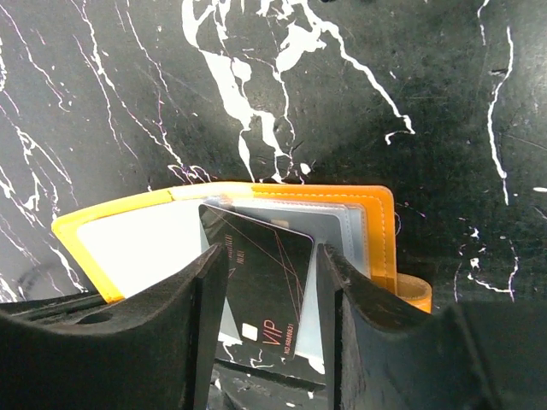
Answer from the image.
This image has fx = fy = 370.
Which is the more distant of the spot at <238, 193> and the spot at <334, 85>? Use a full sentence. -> Of the spot at <238, 193> and the spot at <334, 85>, the one sitting further away is the spot at <238, 193>.
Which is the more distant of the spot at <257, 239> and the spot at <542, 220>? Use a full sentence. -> Of the spot at <257, 239> and the spot at <542, 220>, the one sitting further away is the spot at <257, 239>.
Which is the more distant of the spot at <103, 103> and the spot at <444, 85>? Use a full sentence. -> Of the spot at <103, 103> and the spot at <444, 85>, the one sitting further away is the spot at <103, 103>.
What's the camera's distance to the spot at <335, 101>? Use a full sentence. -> The camera is separated from the spot at <335, 101> by 0.126 meters.
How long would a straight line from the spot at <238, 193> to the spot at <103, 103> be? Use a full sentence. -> Measured point to point, the spot at <238, 193> and the spot at <103, 103> are 0.078 meters apart.
